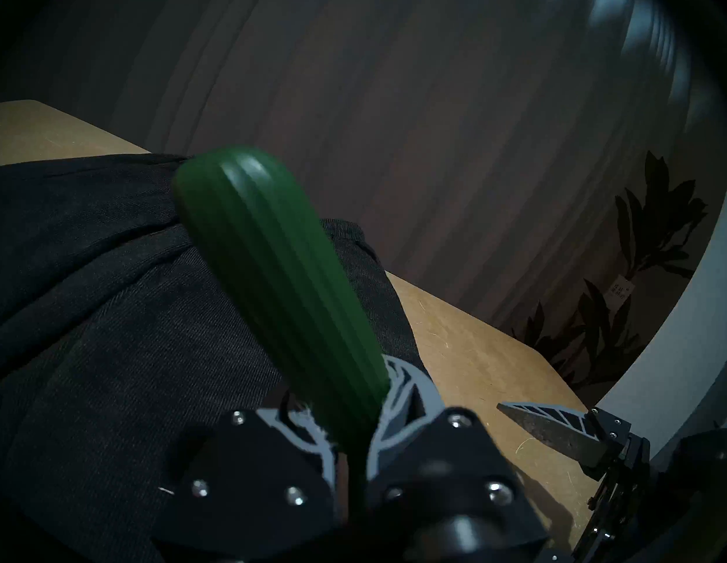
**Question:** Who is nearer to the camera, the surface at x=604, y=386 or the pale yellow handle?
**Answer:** Pale yellow handle not found.

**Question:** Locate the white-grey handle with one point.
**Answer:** White-grey handle not visible.

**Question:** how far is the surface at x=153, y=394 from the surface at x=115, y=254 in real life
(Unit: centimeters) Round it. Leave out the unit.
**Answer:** 11

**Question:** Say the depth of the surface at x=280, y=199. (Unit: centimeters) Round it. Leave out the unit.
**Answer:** 6

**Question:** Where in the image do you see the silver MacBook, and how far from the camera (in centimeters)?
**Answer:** Not in view.

